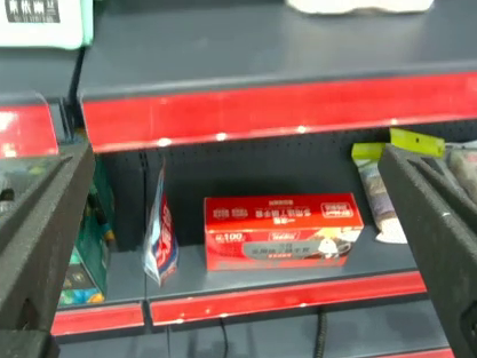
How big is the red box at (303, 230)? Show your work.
Actual size ≈ 24.0 cm
Endpoints: (204, 234), (361, 229)
Size in pixels = √((361 − 204)² + (234 − 229)²) = 157 px
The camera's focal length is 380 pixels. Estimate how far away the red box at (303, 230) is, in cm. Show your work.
Distance = focal length × actual size ÷ size in pixels = 380 × 24.0 ÷ 157 = 58.1 cm
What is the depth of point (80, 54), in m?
0.338
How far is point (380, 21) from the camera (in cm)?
37.5
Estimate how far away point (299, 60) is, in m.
0.323
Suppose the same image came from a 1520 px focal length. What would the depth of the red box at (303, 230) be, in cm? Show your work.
Distance = focal length × actual size ÷ size in pixels = 1520 × 24.0 ÷ 157 = 232.4 cm
